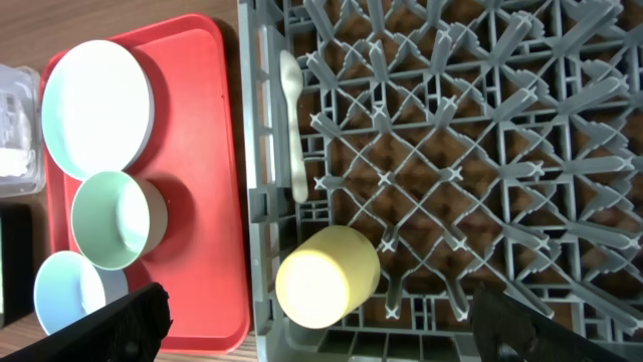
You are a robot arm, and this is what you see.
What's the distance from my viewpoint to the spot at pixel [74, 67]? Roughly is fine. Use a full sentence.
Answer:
The depth of the spot at pixel [74, 67] is 44 centimeters.
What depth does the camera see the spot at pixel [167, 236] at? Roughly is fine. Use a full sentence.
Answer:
The photo places the spot at pixel [167, 236] at a depth of 41 centimeters.
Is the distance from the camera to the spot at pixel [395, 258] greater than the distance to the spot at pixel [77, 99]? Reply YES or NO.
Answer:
NO
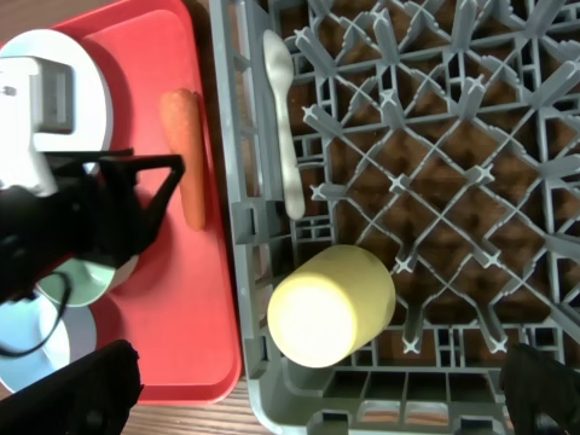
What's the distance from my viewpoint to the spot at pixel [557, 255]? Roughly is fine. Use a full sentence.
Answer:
The depth of the spot at pixel [557, 255] is 28 centimeters.
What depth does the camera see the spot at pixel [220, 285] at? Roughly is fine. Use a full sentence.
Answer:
The photo places the spot at pixel [220, 285] at a depth of 39 centimeters.
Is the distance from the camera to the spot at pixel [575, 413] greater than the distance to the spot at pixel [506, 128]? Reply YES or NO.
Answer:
NO
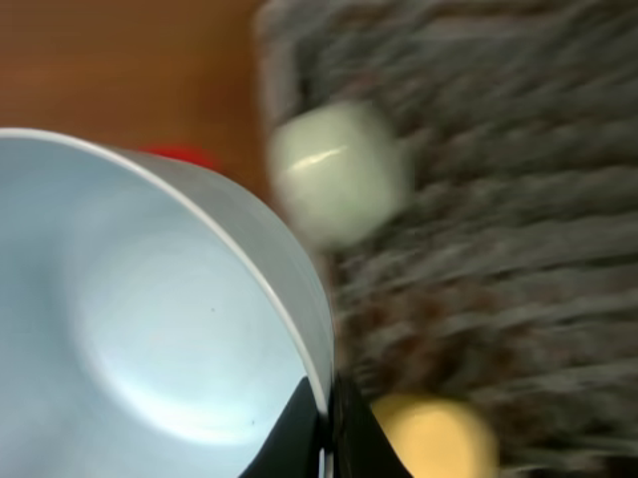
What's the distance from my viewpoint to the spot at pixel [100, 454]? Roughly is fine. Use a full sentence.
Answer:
The depth of the spot at pixel [100, 454] is 12 centimeters.
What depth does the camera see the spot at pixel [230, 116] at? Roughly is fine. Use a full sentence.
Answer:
The photo places the spot at pixel [230, 116] at a depth of 46 centimeters.
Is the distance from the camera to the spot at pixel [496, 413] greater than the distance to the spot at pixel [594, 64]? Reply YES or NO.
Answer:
NO
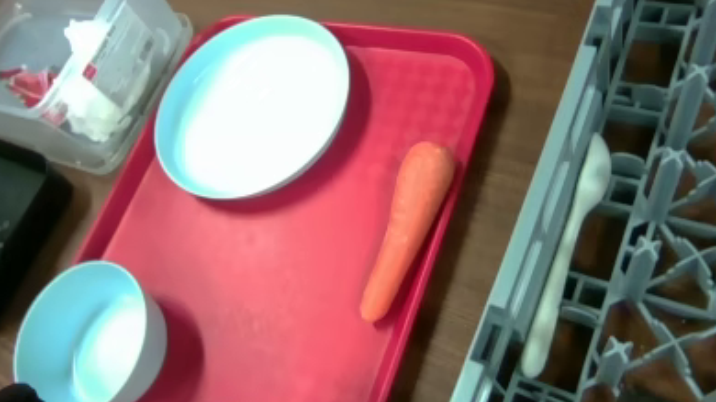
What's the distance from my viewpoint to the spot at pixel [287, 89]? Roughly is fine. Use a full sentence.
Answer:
The depth of the spot at pixel [287, 89] is 52 centimeters.
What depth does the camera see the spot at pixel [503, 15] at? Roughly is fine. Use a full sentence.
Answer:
The photo places the spot at pixel [503, 15] at a depth of 49 centimeters.
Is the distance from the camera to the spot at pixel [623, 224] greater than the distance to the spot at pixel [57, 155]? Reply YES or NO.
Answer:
NO
